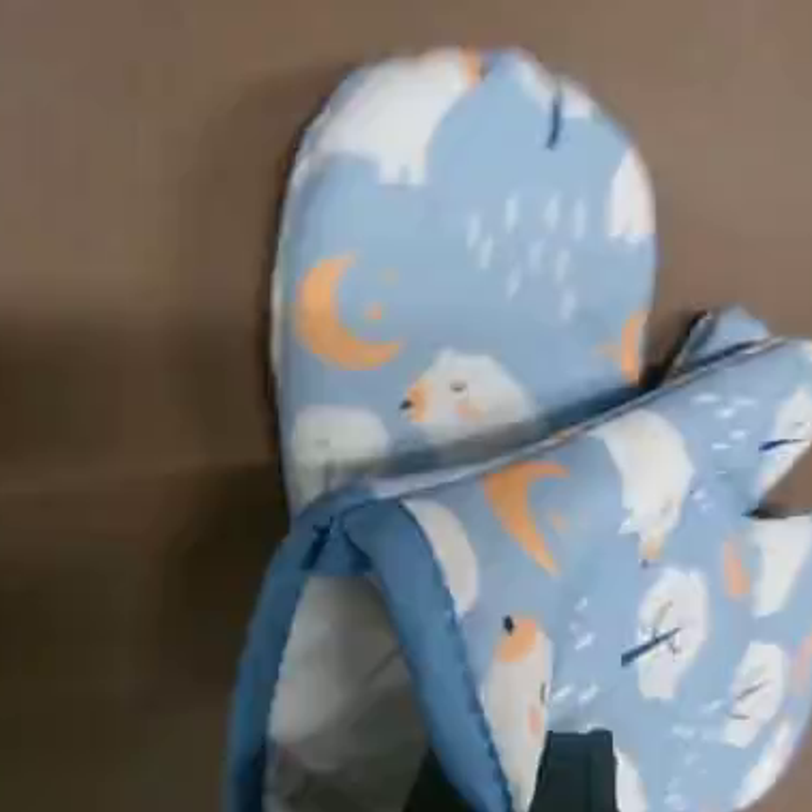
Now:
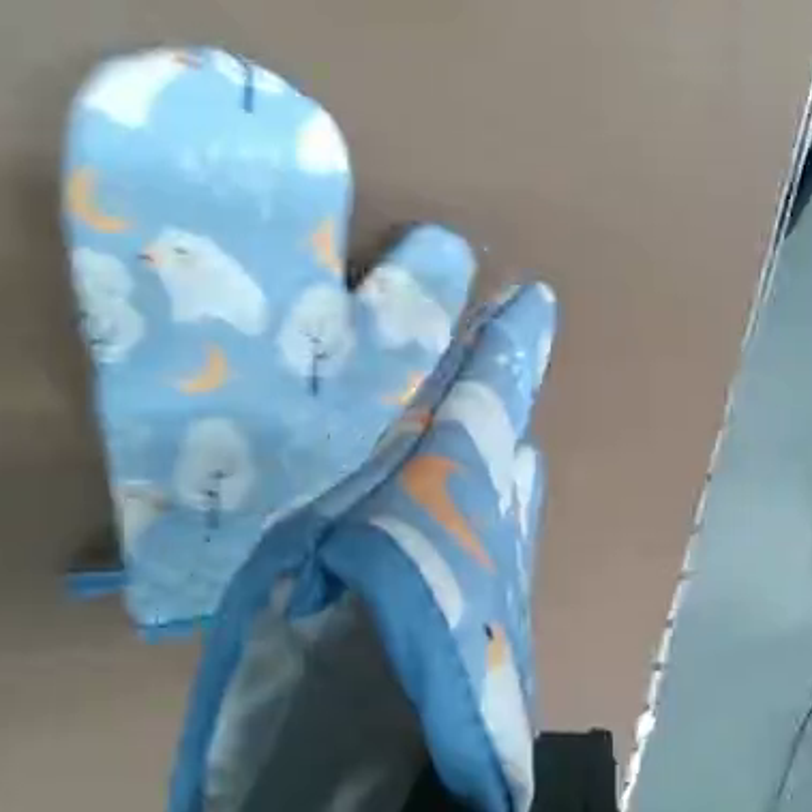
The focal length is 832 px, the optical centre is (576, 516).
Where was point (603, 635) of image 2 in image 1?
out of view
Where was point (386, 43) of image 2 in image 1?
[676, 55]
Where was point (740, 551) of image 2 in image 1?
hidden
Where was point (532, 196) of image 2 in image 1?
out of view
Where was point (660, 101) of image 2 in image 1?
out of view
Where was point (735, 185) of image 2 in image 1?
out of view
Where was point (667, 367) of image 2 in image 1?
out of view
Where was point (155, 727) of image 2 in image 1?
out of view
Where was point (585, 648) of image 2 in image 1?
out of view
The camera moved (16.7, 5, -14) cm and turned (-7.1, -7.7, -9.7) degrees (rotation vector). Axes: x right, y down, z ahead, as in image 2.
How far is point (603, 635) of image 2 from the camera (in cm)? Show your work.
In image 1: out of view, so can't triangulate
Estimated depth ~ 58.4 cm
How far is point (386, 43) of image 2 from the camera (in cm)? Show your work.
In image 1: (676, 55)
Lens distortion: small
Without the rotation = (676, 55) rotated by (7.1, 7.7, 9.7) degrees = (901, -72)
Disparity in x = 901 - 386 = 515 px
Pixels from centre = 901 - 576 = 325 px
Depth = (focal length * move right - pixels from centre * move ahead) / disparity = (832 * 16.7 - 325 * (-14)) / 515 = (13894.4 - (-4550)) / 515 = 18444.4 / 515 = 35.8 cm
